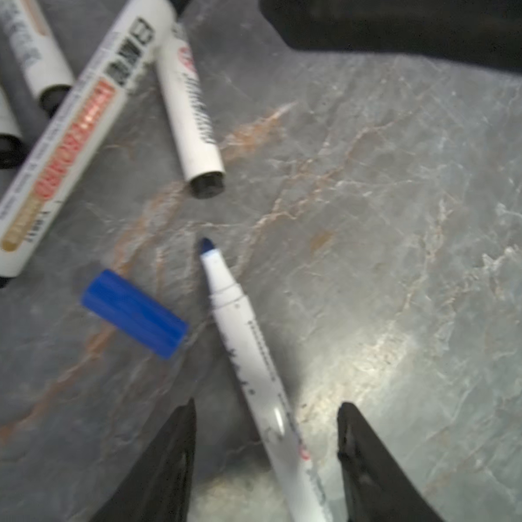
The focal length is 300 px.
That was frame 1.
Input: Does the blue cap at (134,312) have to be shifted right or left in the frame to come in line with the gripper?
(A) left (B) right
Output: B
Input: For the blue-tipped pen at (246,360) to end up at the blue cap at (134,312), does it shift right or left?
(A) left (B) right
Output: A
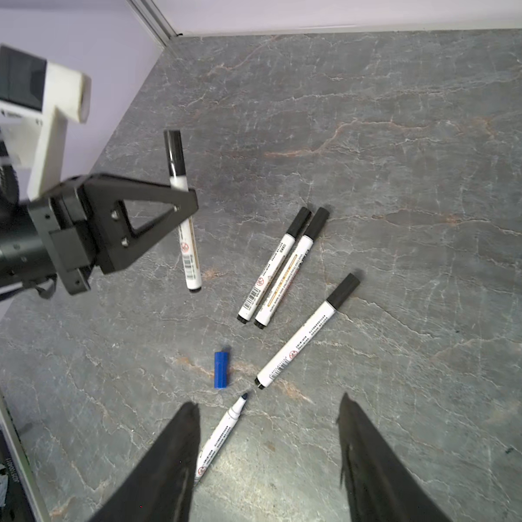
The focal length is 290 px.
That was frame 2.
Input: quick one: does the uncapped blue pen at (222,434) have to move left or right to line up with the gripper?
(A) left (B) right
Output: B
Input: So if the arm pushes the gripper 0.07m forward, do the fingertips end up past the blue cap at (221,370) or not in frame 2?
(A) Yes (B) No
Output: B
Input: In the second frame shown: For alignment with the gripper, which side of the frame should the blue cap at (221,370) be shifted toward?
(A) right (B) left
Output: A
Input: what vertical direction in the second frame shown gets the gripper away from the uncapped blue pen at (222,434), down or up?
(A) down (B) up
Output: B
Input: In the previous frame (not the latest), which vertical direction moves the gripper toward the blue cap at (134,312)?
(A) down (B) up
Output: B
